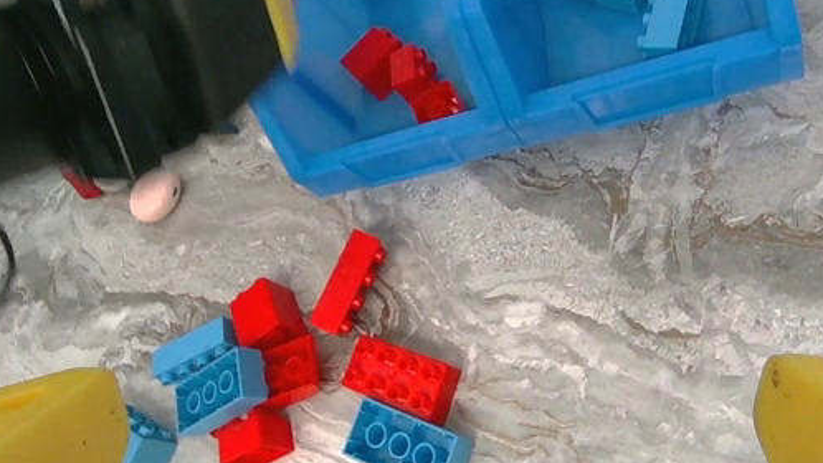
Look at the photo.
Which of the two gets the larger horizontal pixel coordinate, the blue lego located at column 190, row 353 or the blue brick located at column 407, row 448?
the blue brick

After a vertical flip (top swapped with bottom), which half of the image would the blue lego located at column 190, row 353 be in, right or left?
left

